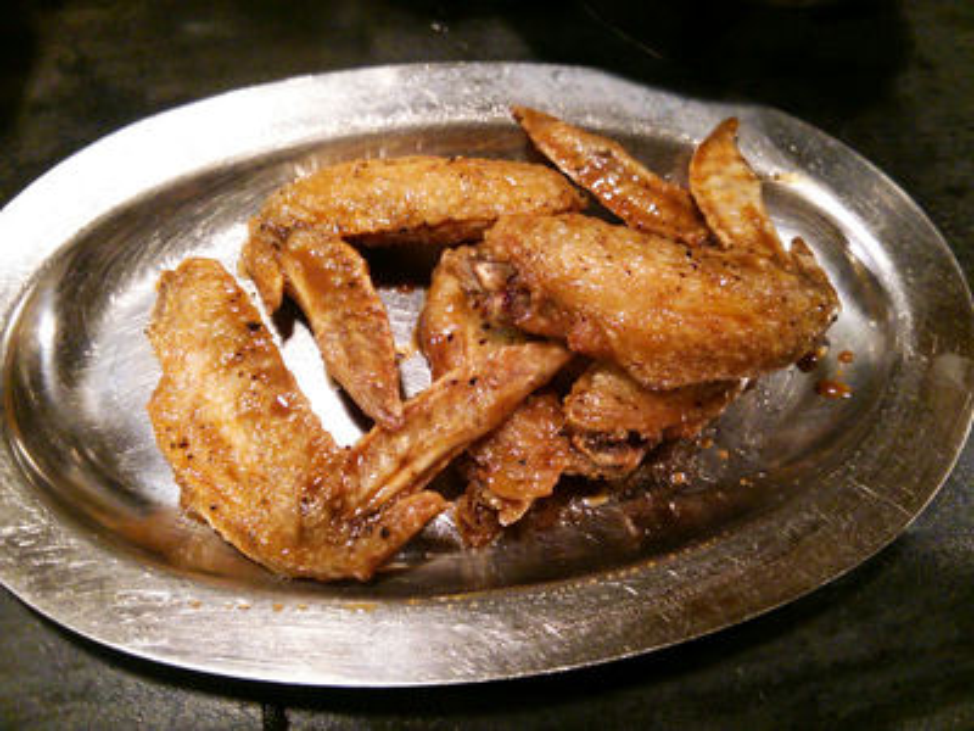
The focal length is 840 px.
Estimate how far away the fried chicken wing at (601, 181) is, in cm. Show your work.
Opposite edges: (512, 109), (709, 242)
Actual size: about 7.8 cm
Size in the image = sqrt((709 - 512)^2 + (242 - 109)^2) = 238 px
Distance from the camera = focal length * actual size / size in the image = 840 * 7.8 / 238 = 27.5 cm
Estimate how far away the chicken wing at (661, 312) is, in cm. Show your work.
Opposite edges: (485, 280), (830, 324)
Actual size: about 9.0 cm
Size in the image = sqrt((830 - 485)^2 + (324 - 280)^2) = 348 px
Distance from the camera = focal length * actual size / size in the image = 840 * 9.0 / 348 = 21.7 cm
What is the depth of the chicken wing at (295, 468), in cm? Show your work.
Opposite edges: (158, 279), (553, 377)
Actual size: about 10.2 cm
Size in the image = sqrt((553 - 158)^2 + (377 - 279)^2) = 407 px
Distance from the camera = focal length * actual size / size in the image = 840 * 10.2 / 407 = 21.1 cm
